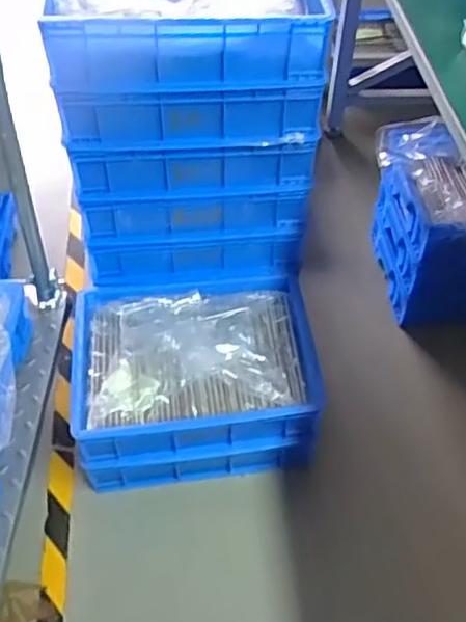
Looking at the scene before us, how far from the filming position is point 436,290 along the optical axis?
131.2cm

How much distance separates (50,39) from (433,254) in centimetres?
78.8

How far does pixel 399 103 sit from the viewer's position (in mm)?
1761

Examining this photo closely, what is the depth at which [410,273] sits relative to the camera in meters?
1.38

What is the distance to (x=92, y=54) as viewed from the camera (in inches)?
35.98

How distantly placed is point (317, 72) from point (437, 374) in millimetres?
700

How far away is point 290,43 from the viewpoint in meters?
0.92

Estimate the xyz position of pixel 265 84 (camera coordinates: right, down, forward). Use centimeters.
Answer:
(4.7, -33.3, 96.8)

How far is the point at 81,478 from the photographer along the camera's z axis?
1239mm

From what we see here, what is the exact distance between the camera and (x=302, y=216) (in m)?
1.21

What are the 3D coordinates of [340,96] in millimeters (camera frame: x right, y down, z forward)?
(292, -583, 1769)

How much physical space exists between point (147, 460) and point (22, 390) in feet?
0.78

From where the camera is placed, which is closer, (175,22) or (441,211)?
(175,22)

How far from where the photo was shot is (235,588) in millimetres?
1116

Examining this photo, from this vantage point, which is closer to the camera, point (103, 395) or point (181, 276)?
point (103, 395)

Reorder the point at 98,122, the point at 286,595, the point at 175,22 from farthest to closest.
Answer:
1. the point at 286,595
2. the point at 98,122
3. the point at 175,22

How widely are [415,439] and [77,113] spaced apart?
93.9 cm

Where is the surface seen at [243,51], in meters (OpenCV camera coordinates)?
(0.014, -0.364, 0.923)

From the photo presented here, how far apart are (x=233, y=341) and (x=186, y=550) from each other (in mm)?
352

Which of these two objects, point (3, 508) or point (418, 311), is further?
point (418, 311)

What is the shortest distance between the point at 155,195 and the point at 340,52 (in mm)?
815

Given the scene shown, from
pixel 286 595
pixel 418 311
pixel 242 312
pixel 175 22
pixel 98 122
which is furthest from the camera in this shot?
pixel 418 311

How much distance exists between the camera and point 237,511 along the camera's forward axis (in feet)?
3.84
